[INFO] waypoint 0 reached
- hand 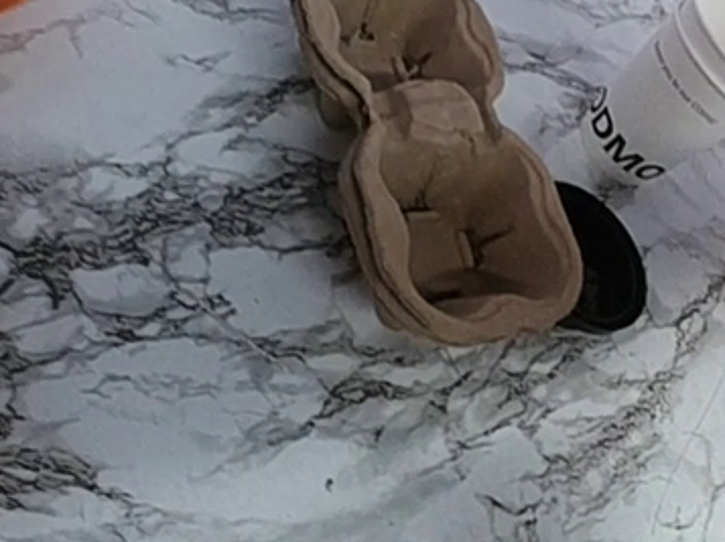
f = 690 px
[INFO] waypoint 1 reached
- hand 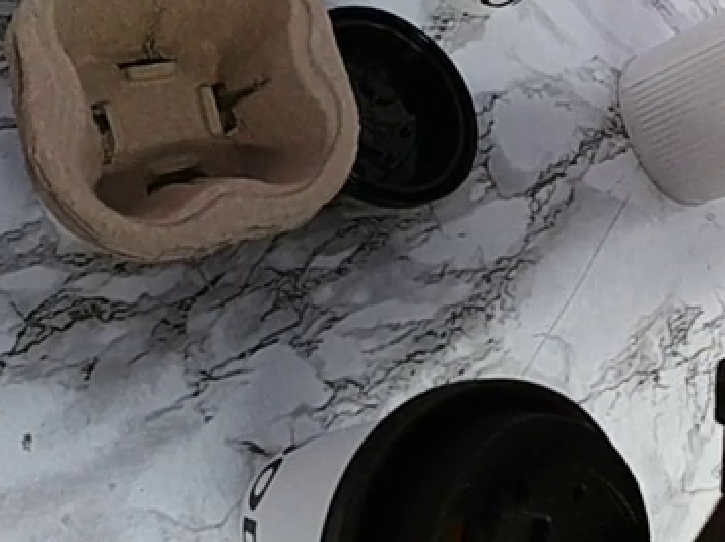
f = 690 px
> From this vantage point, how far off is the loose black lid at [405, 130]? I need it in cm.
Approx. 29.3 cm.
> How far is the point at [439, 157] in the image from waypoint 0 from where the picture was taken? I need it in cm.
Approx. 30.7 cm.
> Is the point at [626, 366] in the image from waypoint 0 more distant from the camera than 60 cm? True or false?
False.
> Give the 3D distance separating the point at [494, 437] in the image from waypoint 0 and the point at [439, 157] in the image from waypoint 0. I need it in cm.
Approx. 13.2 cm.
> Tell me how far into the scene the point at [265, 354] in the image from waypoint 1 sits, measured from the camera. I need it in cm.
Approx. 24.6 cm.
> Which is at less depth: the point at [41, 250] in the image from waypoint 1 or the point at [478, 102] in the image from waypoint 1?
The point at [41, 250] in the image from waypoint 1.
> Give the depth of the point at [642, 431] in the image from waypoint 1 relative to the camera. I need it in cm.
Approx. 33.0 cm.
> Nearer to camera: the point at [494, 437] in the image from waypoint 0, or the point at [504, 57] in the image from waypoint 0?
The point at [494, 437] in the image from waypoint 0.
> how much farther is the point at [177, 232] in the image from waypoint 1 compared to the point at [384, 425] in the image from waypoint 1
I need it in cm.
Approx. 3.8 cm.
